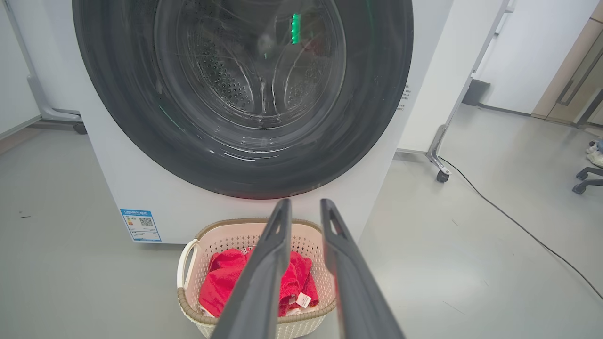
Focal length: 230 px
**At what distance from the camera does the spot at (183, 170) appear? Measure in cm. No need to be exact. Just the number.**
36

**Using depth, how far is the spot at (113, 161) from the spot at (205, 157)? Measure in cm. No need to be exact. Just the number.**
18

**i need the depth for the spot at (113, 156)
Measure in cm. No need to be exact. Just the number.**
39

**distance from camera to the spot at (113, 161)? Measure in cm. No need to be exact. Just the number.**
40

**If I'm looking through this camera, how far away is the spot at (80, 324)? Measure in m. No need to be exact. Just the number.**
0.37

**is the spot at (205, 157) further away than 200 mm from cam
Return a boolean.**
True

